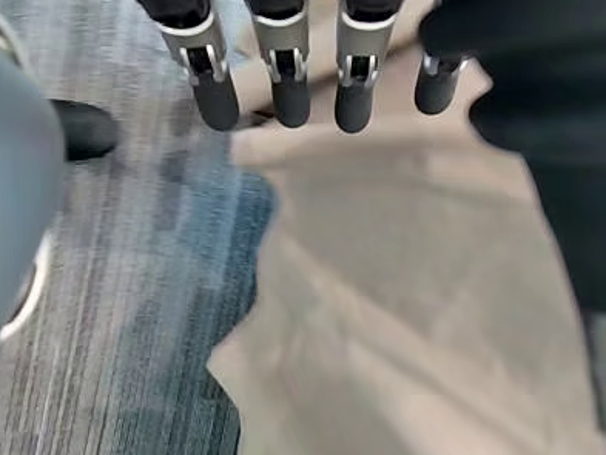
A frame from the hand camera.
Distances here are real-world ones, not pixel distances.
What's the length of the vector from point column 131, row 438 to point column 582, row 253? Answer in a sentence.
Answer: That's roughly 25.9 inches.
What depth would a depth sensor at the camera report for point column 73, row 400? Tell me briefly.
Answer: Roughly 22.7 inches.
What's the camera depth reading for point column 82, row 99? Tell me briefly.
Answer: Estimated at 20.1 inches.
Say which is more distant from the camera: point column 582, row 253 or point column 131, row 438. Tell me briefly.
Answer: Looks like point column 131, row 438.
